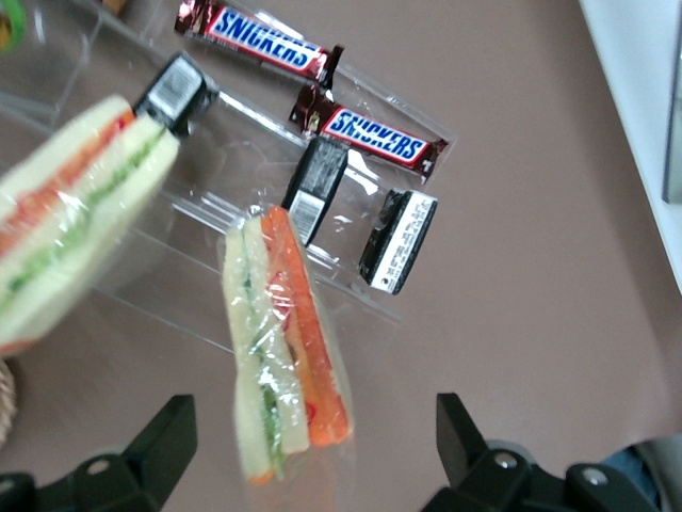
Input: Find the depth of the sandwich @ (282, 341).
a: 4 centimetres
b: 7 centimetres
c: 21 centimetres
d: 12 centimetres
Output: c: 21 centimetres
Input: What is the distance between the camera and the spot at (140, 331)?
a: 42 centimetres
b: 18 centimetres
c: 63 centimetres
d: 28 centimetres
Output: a: 42 centimetres
Input: Please identify which of the spot at (306, 348) and the spot at (367, 302) is nearest the camera.
a: the spot at (367, 302)
b: the spot at (306, 348)
Output: b: the spot at (306, 348)
Input: How long would a straight line from the sandwich @ (282, 341) to the spot at (158, 105) be?
a: 17 centimetres
b: 9 centimetres
c: 5 centimetres
Output: a: 17 centimetres
Input: Give me the depth of the spot at (264, 30).
a: 34 centimetres
b: 55 centimetres
Output: a: 34 centimetres
Input: Please give distance of the spot at (118, 72) from the spot at (367, 302).
a: 55 centimetres
b: 32 centimetres
Output: b: 32 centimetres
Input: In the actual world, the spot at (140, 331) is how far from the spot at (264, 30)?
a: 31 centimetres
b: 45 centimetres
c: 22 centimetres
Output: a: 31 centimetres
Input: Does the spot at (158, 105) lie farther from the camera than the spot at (622, 44)?
a: Yes
b: No
Output: b: No
